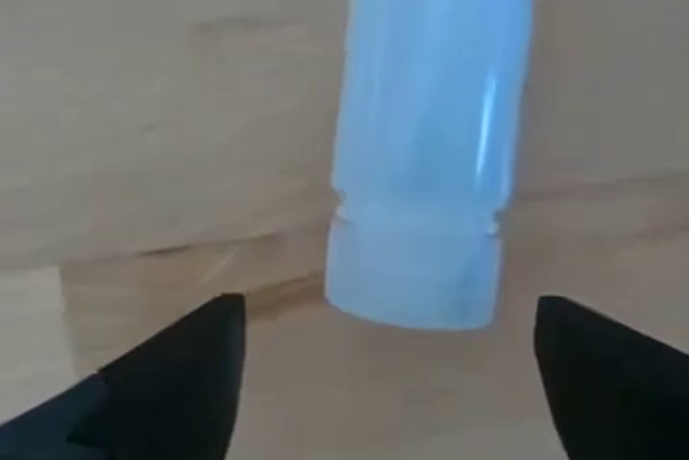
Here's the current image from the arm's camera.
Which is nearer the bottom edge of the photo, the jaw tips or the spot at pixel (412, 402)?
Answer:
The spot at pixel (412, 402) is closer to the bottom edge than the jaw tips.
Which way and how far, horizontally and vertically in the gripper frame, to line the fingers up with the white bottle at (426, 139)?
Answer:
Go 0.5 centimetres to the right and 2.9 centimetres up.
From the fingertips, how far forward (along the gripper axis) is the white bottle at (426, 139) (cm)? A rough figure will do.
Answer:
1 centimetre.
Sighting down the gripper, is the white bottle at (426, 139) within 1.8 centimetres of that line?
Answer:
No.
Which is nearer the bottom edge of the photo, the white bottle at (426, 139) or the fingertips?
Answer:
The fingertips are nearer the bottom of the photo than the white bottle at (426, 139).
